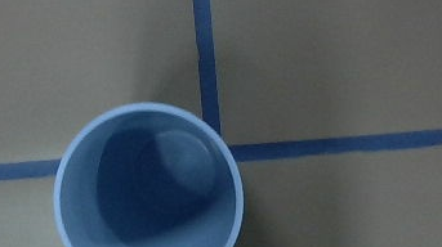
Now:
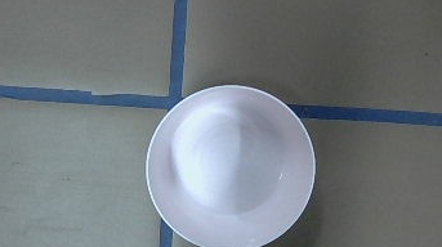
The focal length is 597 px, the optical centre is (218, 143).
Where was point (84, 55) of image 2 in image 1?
out of view
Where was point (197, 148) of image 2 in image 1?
out of view
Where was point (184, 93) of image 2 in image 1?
out of view
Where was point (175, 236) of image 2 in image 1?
out of view
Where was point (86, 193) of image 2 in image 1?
out of view
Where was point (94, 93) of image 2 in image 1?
out of view
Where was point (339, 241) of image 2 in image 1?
out of view
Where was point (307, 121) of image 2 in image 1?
out of view
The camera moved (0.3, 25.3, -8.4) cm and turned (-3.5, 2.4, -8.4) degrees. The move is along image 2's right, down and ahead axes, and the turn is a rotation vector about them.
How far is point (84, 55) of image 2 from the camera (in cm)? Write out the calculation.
Match in image 1: out of view, so can't triangulate
Estimated depth ≈ 45.5 cm
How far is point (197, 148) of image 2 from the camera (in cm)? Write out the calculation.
Match in image 1: out of view, so can't triangulate
Estimated depth ≈ 46.0 cm
